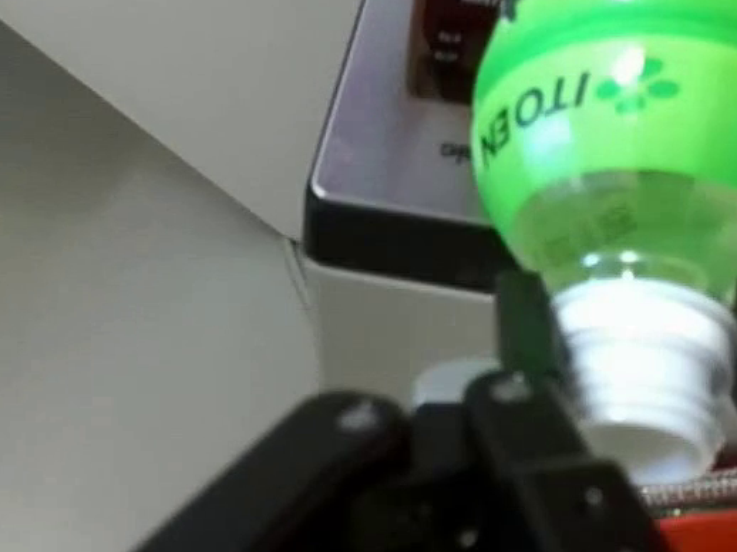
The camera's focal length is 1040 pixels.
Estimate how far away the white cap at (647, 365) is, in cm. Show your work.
Actual size ≈ 3.1 cm
Edge pixels: (647, 279), (647, 483)
Apparent size = 483 - 279 = 204 px
Depth = focal length × actual size / apparent size = 1040 × 3.1 / 204 = 15.8 cm
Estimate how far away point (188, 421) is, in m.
0.788
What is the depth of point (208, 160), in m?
0.768
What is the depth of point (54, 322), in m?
0.800
